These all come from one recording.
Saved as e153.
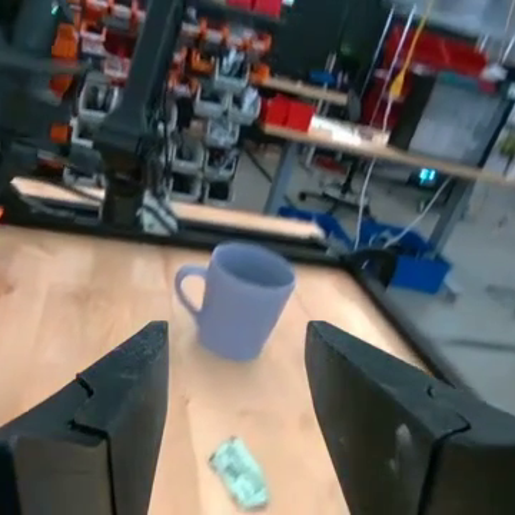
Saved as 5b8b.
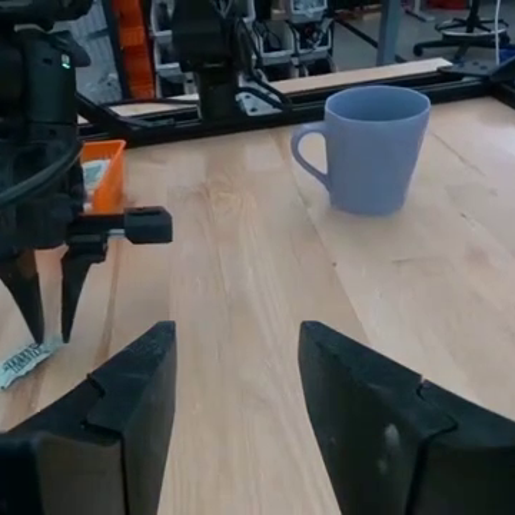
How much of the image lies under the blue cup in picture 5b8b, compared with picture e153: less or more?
more
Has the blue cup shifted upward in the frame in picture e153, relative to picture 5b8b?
no
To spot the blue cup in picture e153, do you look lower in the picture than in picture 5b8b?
yes
